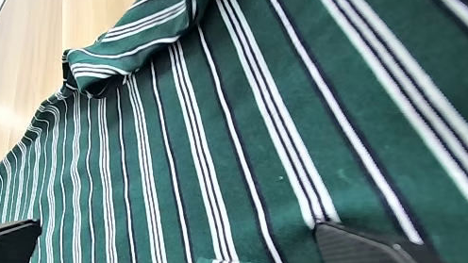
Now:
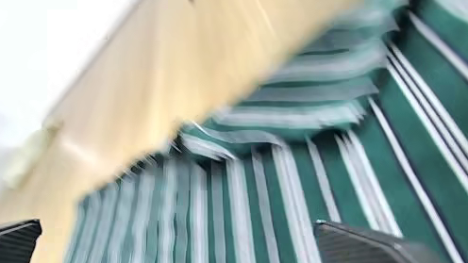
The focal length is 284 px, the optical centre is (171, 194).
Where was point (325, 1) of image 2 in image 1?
out of view
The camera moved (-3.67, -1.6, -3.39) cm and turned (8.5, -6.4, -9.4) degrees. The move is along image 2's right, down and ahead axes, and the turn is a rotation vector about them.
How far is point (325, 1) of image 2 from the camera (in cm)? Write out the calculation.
In image 1: out of view, so can't triangulate
Estimated depth ≈ 24.9 cm
